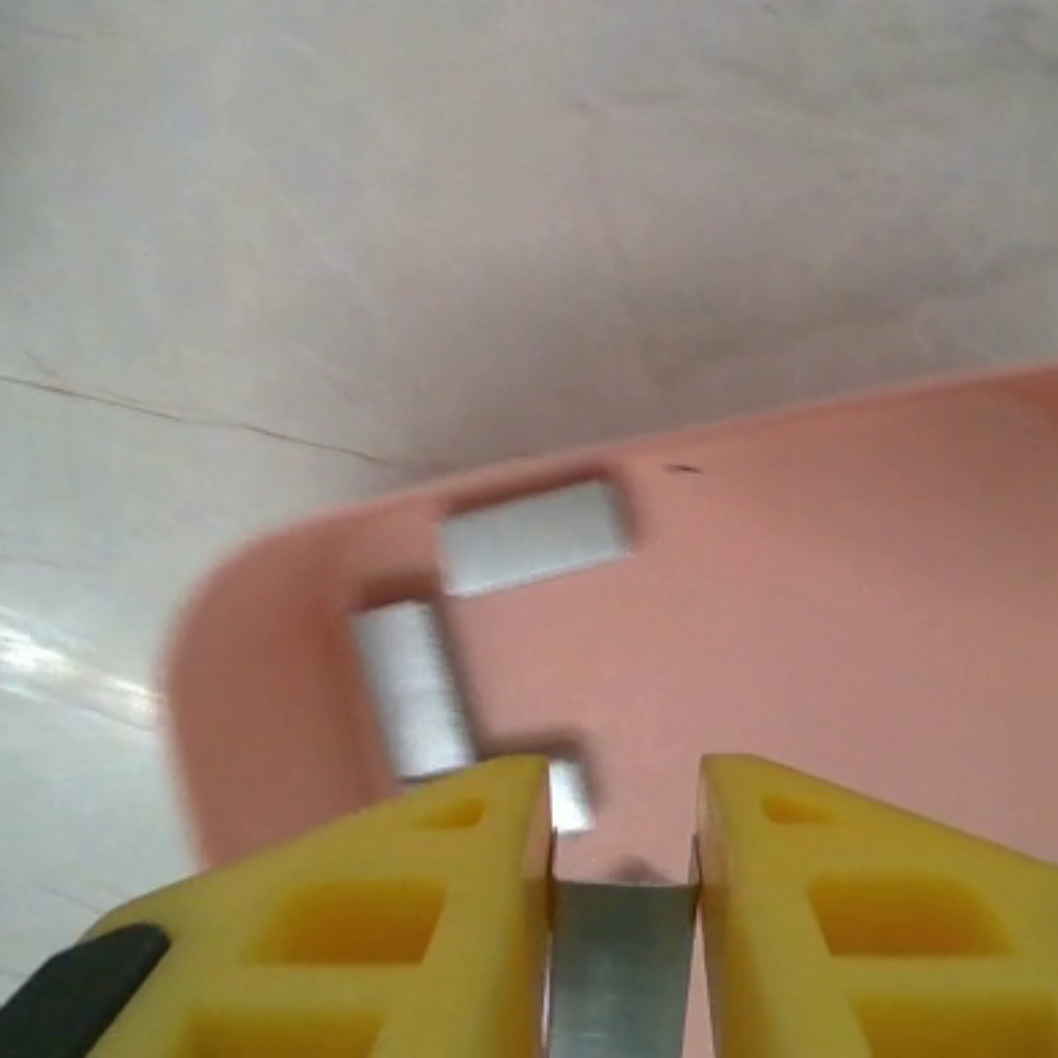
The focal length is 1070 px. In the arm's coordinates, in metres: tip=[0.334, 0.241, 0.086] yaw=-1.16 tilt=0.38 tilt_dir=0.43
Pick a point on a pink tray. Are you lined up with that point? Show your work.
Pink tray: at (994, 602)
Going straight down, the gripper lands at: (624, 602)
Gap right in the image ≈ 0.056 m
Gap up in the image ≈ 0.000 m
Image right, in the arm's axes = (cos(yaw), sin(yaw)) = (cos(-1.16), sin(-1.16)) = (0.399, -0.917)
Image up, in the arm's axes = (-sin(yaw), cos(yaw)) = (0.917, 0.399)
Move = gap right * image right + gap up * image up = 0.056 * (0.399, -0.917) + 0.000 * (0.917, 0.399) = (0.022, -0.051) m
Target = tip + move = (0.334, 0.241) + (0.022, -0.051) = (0.356, 0.190) m
Length of the move = sqrt(0.022^2 + (-0.051)^2) = 0.056 m
Lined up (within 0.02 m)? 0.056 >= 0.02, so no
